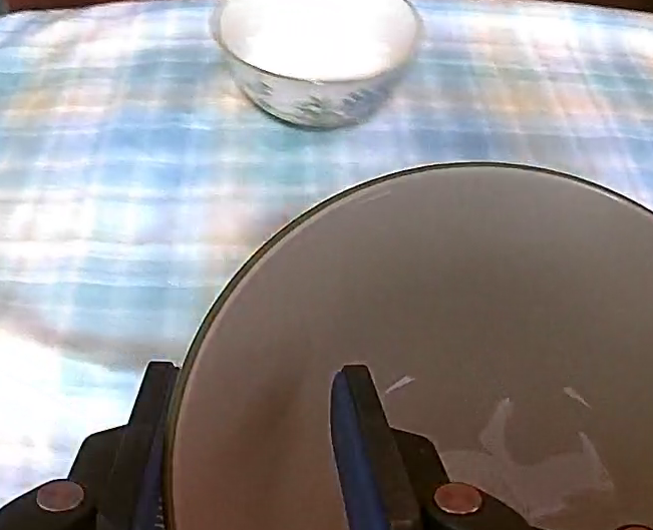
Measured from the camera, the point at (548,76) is 437mm away.
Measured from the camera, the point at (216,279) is 322mm away.
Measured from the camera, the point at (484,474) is 138mm away.
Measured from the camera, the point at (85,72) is 413mm away.
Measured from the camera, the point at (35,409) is 272mm away.
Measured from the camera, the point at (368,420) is 92mm away.
